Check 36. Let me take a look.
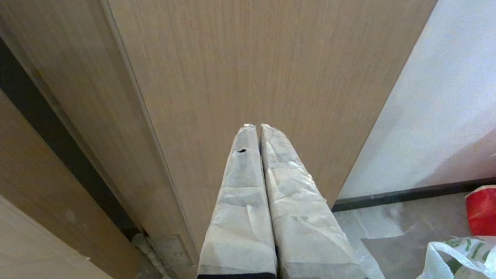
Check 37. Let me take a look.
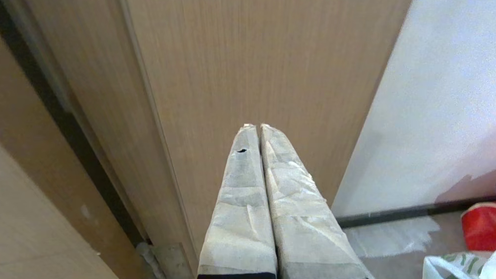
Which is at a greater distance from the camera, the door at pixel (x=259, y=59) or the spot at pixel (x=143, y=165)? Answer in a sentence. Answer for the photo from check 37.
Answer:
Comparing how far the door at pixel (x=259, y=59) and the spot at pixel (x=143, y=165) are from the camera, the farther is the spot at pixel (x=143, y=165).
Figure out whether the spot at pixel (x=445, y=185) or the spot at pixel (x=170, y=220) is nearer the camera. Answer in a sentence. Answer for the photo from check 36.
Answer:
In the comparison between the spot at pixel (x=170, y=220) and the spot at pixel (x=445, y=185), the closer to the camera is the spot at pixel (x=170, y=220).
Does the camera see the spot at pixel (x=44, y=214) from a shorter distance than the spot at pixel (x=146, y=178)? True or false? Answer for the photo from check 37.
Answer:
true
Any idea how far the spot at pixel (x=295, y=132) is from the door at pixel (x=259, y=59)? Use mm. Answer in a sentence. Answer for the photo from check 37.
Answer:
Measured in 3D, the distance from the spot at pixel (x=295, y=132) to the door at pixel (x=259, y=59) is 95 mm.
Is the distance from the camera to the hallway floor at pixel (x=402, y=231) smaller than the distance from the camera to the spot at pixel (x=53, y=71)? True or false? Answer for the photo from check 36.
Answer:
false
